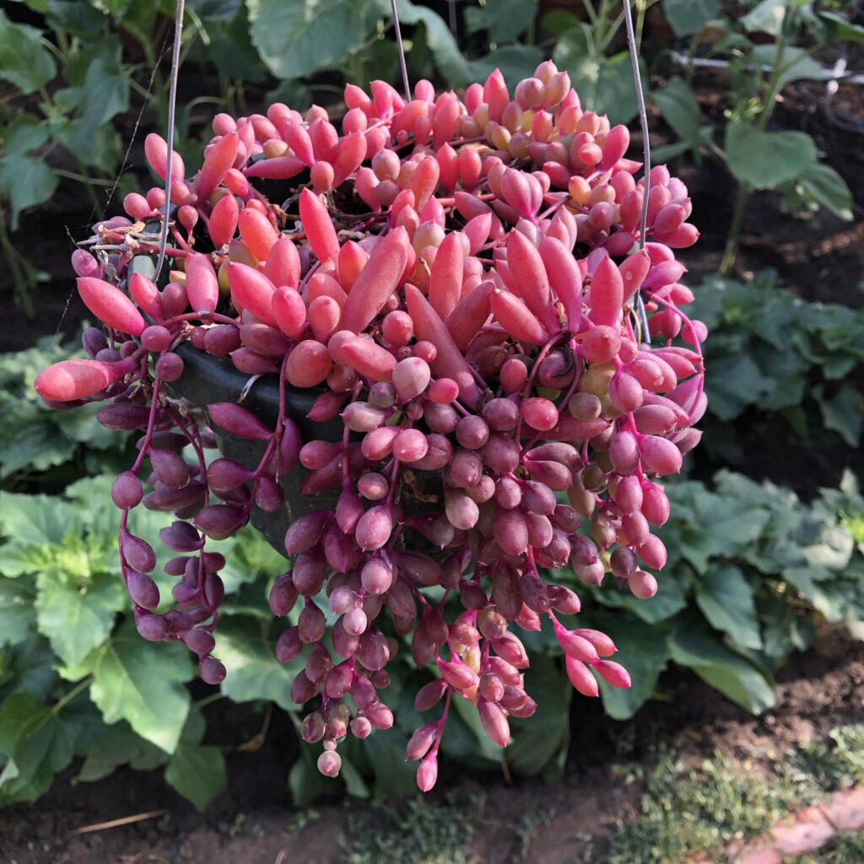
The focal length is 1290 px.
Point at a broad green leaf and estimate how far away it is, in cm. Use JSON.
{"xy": [141, 685], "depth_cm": 81.0}
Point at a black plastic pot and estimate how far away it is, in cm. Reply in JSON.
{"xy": [263, 405], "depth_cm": 46.5}
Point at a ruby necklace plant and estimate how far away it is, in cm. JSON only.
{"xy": [419, 384], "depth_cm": 44.2}
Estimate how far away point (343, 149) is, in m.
0.520
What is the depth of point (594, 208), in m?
0.512
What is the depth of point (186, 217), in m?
0.506
